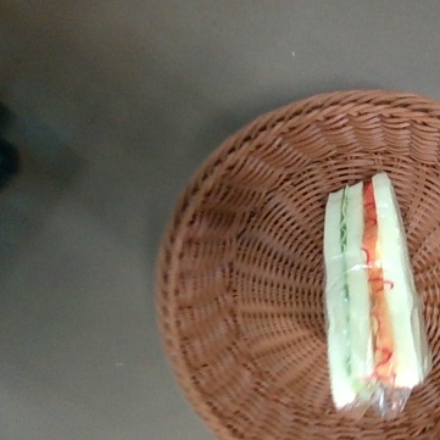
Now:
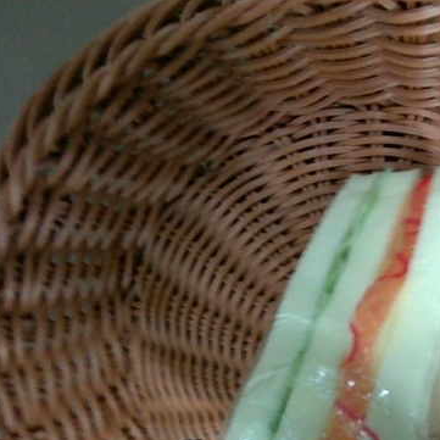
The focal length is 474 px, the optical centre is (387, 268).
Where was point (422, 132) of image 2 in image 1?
[356, 164]
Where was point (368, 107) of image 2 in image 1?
[326, 159]
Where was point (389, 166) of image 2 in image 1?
[345, 184]
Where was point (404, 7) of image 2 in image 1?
[328, 117]
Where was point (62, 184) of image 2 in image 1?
[194, 235]
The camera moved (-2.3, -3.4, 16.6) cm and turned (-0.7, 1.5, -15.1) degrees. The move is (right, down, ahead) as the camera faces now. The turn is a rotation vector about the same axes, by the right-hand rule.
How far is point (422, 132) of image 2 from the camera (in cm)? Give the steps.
Match in image 1: (356, 164)
Lens distortion: small
With the camera's turn undone = (356, 164) rotated by (0.7, -1.5, 15.1) degrees = (373, 152)
Disparity in x = 373 - 422 = -49 px
Pixels from centre = 373 - 387 = -14 px
Depth = (focal length · move right - pixels from centre · move ahead) / disparity = (474 · (-2.3) - (-14) · 16.6) / (-49) = (-1090.2 - (-232.4)) / (-49) = -857.8 / (-49) = 17.5 cm
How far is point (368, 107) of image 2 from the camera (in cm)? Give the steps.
Match in image 1: (326, 159)
Lens distortion: small
With the camera's turn undone = (326, 159) rotated by (0.7, -1.5, 15.1) degrees = (345, 139)
Disparity in y = 139 - 107 = 32 px
Pixels from centre = 139 - 268 = -129 px
Depth = (focal length · move down - pixels from centre · move ahead) / disparity = (474 · (-3.4) - (-129) · 16.6) / 32 = (-1611.6 - (-2141.4)) / 32 = 529.8 / 32 = 16.6 cm
